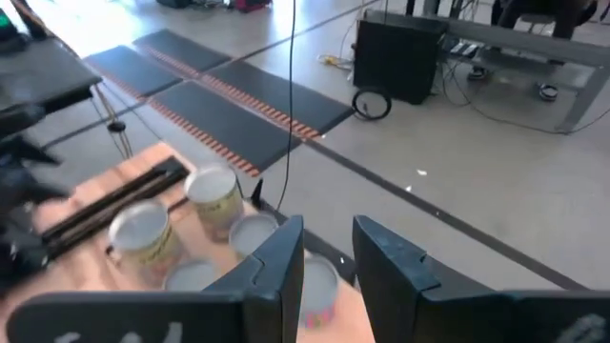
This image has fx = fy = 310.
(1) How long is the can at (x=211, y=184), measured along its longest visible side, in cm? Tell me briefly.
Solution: The true length of the can at (x=211, y=184), not its pixel size, is 8.8cm.
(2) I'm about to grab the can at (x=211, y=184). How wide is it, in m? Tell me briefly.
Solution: Measured across, the can at (x=211, y=184) comes to 0.058m.
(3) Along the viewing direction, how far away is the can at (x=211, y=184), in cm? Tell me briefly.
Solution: The can at (x=211, y=184) has a depth from the camera of 40.8cm.
